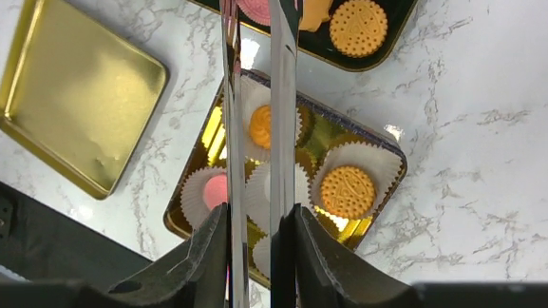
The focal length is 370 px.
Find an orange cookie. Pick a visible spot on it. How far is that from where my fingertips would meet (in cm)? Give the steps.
Where the fingertips would meet: pixel (261, 216), depth ≈ 14.9 cm
Orange cookie: pixel (348, 189), depth ≈ 33.4 cm
Ahead = object depth − fingertip depth = 33.4 − 14.9 = 18.5 cm
Right of the fingertips ≈ 7.6 cm
Down from the fingertips ≈ 0.2 cm
Distance = √(ahead² + right² + down²) = √(18.5² + 7.6² + 0.2²) = 20.0 cm
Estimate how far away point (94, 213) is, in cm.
44.6
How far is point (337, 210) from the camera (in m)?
0.33
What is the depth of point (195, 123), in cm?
38.6
